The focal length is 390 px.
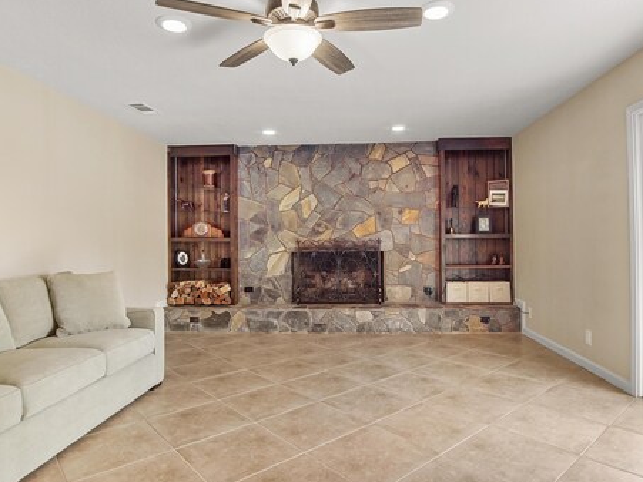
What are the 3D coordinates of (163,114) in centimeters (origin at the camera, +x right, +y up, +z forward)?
(-167, 134, 427)

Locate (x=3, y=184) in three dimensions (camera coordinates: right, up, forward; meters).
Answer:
(-2.43, 0.43, 3.14)

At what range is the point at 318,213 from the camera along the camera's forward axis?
18.2 ft

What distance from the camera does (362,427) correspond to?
2508 millimetres

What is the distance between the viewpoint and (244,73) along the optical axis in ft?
10.6

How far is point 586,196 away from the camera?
3.46 metres

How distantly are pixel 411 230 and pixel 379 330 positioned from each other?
1455mm

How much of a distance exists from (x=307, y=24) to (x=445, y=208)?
3824 mm

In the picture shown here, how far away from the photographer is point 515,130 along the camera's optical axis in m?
4.83

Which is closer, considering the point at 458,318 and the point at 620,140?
the point at 620,140

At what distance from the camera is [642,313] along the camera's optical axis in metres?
2.81

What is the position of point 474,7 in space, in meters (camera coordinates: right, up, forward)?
(0.91, 1.38, 2.29)

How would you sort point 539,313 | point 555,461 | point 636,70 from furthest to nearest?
point 539,313 > point 636,70 > point 555,461

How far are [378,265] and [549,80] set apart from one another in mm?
2946

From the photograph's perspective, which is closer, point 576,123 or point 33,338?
point 33,338

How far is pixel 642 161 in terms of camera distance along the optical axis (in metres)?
2.83

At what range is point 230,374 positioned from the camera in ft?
11.8

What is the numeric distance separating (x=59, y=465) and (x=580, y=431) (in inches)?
121

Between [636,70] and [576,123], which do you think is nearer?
[636,70]

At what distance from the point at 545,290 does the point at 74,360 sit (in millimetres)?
4418

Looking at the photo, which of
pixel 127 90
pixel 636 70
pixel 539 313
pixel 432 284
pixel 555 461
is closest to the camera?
pixel 555 461

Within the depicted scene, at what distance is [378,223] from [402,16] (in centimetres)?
362

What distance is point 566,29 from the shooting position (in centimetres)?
249
